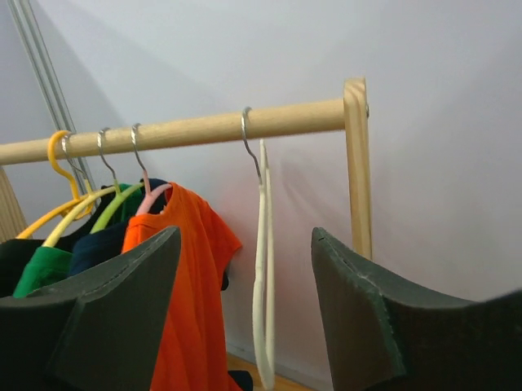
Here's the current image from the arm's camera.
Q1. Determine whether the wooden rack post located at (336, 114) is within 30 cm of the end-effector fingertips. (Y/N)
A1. Y

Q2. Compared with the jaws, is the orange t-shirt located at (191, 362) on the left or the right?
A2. left

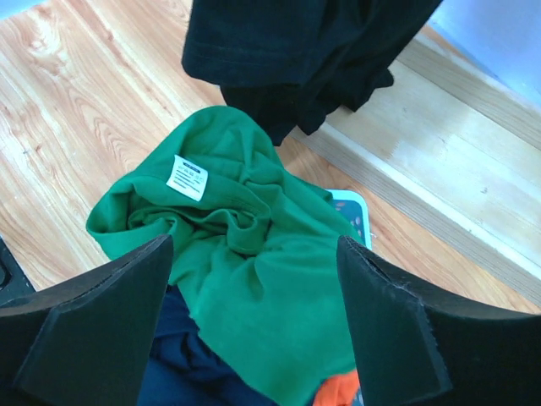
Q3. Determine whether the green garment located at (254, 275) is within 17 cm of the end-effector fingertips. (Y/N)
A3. Y

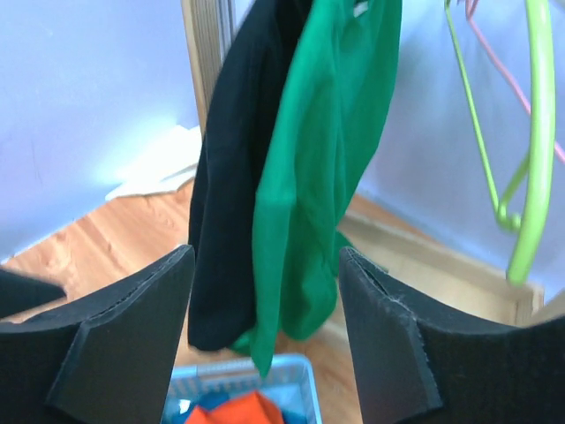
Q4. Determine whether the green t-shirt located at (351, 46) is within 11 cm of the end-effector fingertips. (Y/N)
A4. N

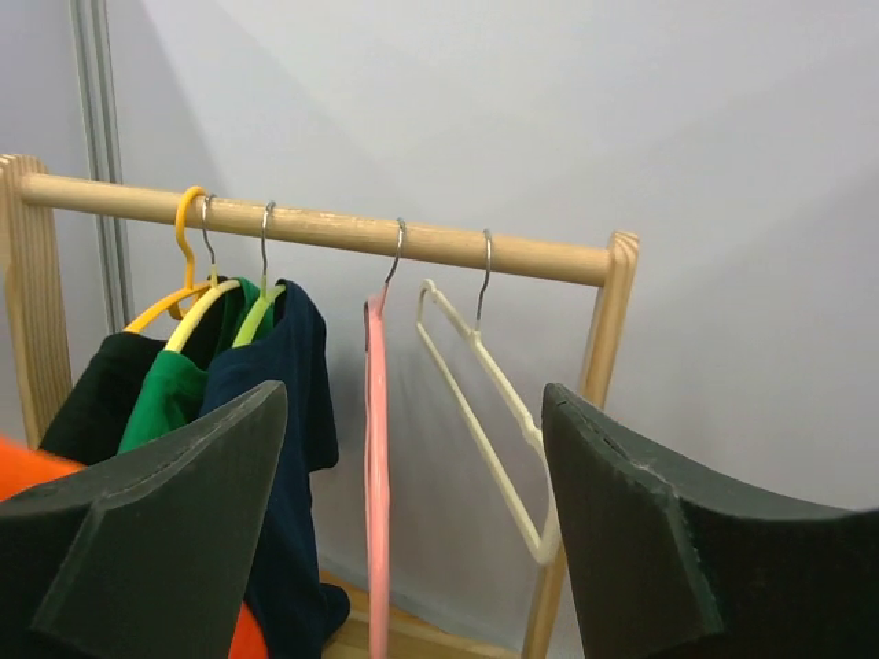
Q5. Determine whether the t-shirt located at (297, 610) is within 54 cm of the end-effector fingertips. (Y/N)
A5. Y

